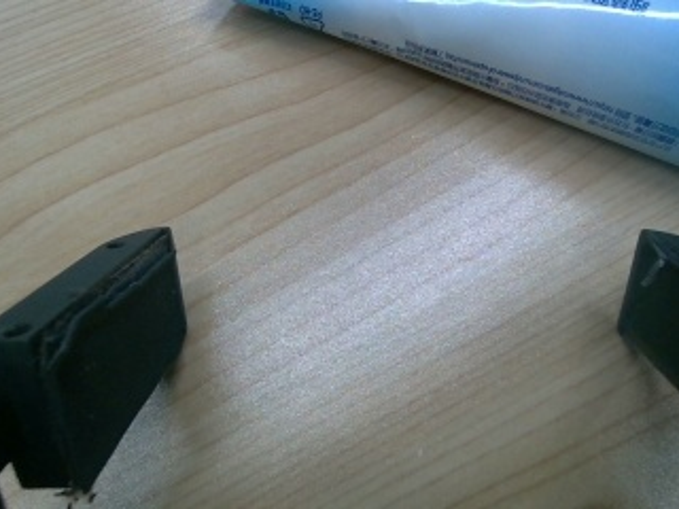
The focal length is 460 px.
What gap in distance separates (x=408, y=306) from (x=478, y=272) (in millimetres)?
18

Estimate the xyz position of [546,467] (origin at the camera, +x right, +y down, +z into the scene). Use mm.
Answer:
(40, 42, 86)

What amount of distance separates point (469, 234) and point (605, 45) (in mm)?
49

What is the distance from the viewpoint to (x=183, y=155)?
118 mm

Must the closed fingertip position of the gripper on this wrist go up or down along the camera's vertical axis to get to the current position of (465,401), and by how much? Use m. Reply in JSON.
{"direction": "down", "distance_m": 0.028}

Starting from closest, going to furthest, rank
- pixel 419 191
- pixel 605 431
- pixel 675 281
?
pixel 675 281 → pixel 605 431 → pixel 419 191

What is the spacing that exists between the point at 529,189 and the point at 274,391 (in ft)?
0.248

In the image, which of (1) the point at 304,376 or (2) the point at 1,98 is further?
(2) the point at 1,98

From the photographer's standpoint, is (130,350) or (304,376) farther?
(304,376)

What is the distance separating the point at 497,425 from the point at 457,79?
0.082 metres

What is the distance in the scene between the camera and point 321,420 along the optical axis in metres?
0.092

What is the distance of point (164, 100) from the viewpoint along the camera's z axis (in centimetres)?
12.5

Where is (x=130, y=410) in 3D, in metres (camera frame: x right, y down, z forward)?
(-0.032, 0.024, 0.074)

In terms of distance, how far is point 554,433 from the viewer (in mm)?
88

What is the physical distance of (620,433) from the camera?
0.288 feet

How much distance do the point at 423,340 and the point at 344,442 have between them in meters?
0.026

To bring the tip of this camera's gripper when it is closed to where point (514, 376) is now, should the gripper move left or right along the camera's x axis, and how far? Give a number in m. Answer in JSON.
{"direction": "right", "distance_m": 0.018}

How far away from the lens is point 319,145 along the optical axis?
0.117 metres

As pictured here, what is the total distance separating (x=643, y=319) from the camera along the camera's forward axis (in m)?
0.073

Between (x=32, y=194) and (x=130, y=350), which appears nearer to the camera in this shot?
(x=130, y=350)

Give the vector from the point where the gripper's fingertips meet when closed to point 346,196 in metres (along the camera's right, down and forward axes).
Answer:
(-0.016, -0.016, 0.001)

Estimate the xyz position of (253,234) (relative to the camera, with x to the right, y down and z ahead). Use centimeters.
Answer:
(-2.0, -0.5, 10.9)

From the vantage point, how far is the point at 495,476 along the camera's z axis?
8.6 centimetres

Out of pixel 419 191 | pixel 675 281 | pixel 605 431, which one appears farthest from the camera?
pixel 419 191

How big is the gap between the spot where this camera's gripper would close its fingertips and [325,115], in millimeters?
45

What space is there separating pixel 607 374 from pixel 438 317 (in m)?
0.037

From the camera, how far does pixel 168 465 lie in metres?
0.091
